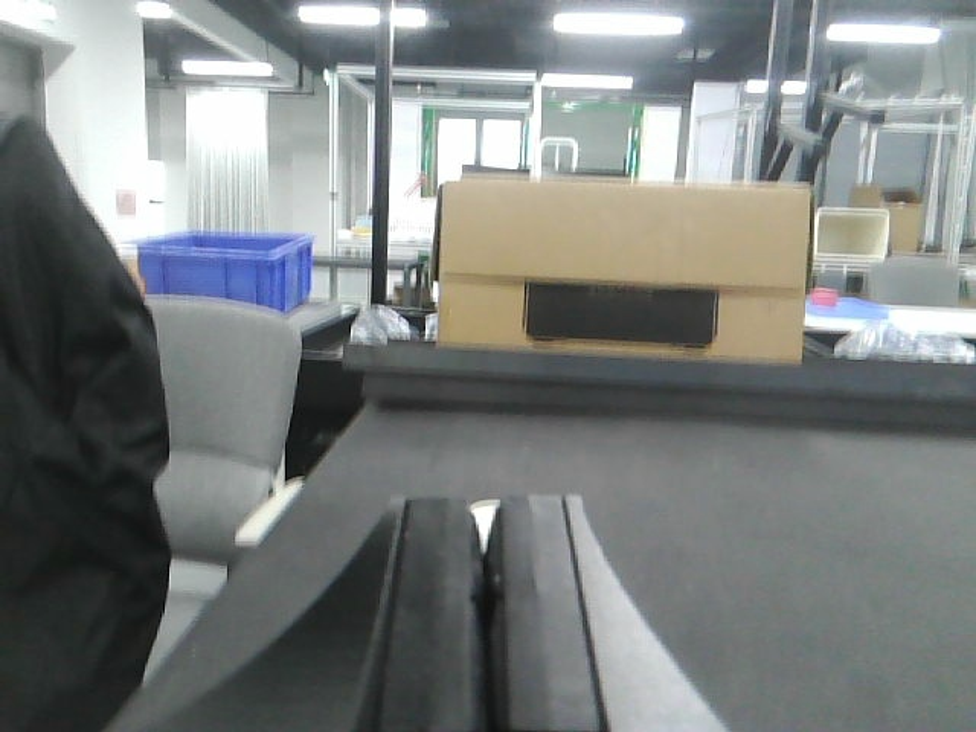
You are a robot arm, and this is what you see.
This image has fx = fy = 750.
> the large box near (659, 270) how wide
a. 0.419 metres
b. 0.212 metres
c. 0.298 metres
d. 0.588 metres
b
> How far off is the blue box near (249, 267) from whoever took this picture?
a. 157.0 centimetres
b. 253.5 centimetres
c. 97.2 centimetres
a
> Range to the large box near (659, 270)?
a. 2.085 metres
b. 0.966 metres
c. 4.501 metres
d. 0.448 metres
b
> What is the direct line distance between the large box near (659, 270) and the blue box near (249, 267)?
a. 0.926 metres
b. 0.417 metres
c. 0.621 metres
a
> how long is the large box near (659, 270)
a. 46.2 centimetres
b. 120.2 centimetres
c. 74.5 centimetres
a
